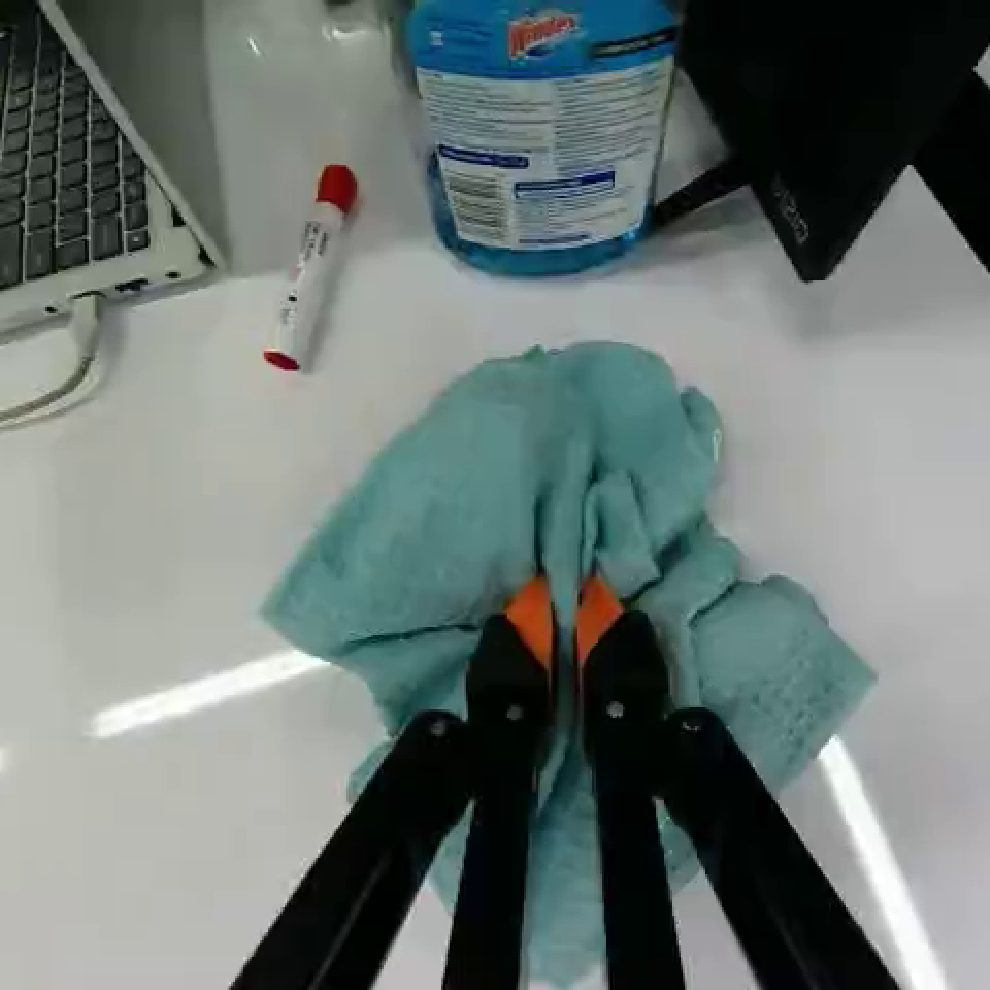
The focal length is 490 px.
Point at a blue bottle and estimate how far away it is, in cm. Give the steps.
Pixel: (543, 172)
Edges: (430, 138), (665, 138)
Size in pixels = 665 − 430 = 235 px
Real size ≈ 9.6 cm
Depth = focal length × real size ÷ size in pixels = 490 × 9.6 ÷ 235 = 20.0 cm
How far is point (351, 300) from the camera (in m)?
0.257
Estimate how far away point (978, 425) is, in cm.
24.2
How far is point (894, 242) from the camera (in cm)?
27.2
